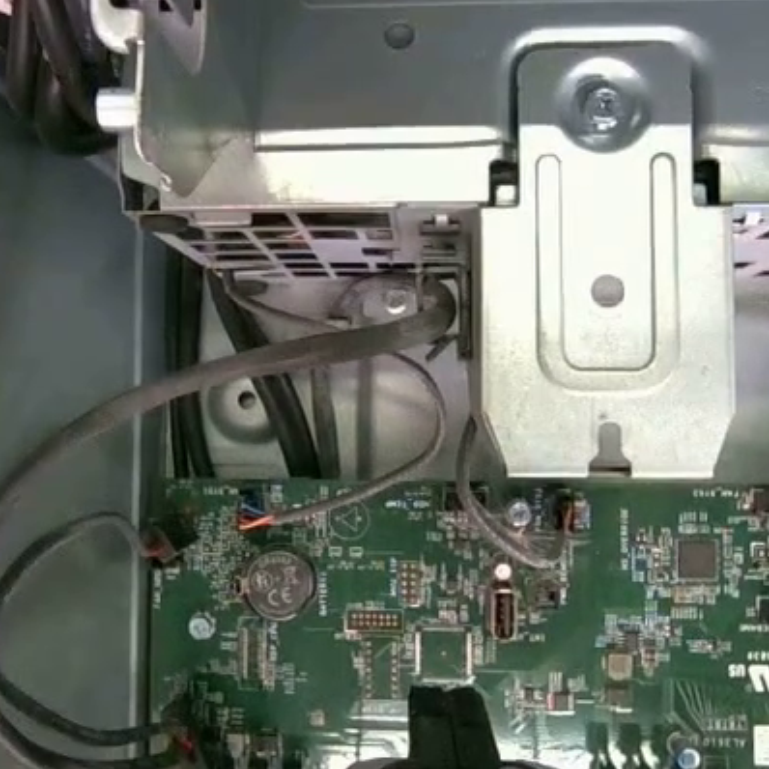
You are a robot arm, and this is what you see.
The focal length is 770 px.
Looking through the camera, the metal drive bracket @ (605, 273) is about 14.5 cm away.
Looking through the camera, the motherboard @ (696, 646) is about 22.1 cm away.
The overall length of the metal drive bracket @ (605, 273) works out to 8.1 cm.
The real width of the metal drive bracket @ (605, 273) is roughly 4.8 cm.
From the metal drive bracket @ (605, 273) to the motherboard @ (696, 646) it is 13.4 cm.
